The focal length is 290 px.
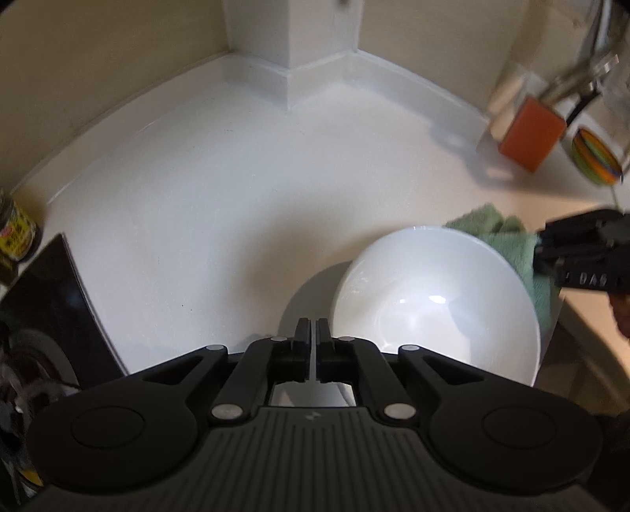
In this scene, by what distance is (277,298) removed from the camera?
0.843 feet

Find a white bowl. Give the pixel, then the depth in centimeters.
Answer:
(433, 299), 21.4 centimeters

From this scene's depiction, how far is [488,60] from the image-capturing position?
25.9 centimetres

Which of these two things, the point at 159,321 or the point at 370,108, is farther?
the point at 370,108

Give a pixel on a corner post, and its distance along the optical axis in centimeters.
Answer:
(291, 59), 33.2 centimeters

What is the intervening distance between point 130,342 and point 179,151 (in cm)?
24.7

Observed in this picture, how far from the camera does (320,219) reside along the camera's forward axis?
297 mm

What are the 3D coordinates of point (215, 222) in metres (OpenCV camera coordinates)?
(-0.103, -0.040, 0.290)

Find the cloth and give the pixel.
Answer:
(508, 240)

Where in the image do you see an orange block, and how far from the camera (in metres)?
[532, 134], 0.313 metres

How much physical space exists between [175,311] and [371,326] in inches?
6.82

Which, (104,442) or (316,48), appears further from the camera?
(316,48)

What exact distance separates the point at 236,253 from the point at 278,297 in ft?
0.202

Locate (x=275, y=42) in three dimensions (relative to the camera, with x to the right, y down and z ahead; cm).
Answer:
(-5.4, -30.0, 31.7)

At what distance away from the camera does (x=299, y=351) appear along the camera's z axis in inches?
4.28

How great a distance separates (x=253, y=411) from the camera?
0.061 m

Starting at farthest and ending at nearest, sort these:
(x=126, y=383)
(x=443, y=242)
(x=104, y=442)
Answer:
(x=443, y=242) → (x=126, y=383) → (x=104, y=442)

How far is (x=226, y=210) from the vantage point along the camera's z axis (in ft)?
0.977

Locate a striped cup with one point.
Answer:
[595,158]

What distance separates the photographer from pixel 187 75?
361 millimetres

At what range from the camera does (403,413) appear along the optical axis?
5.8cm

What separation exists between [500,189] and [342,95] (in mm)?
278
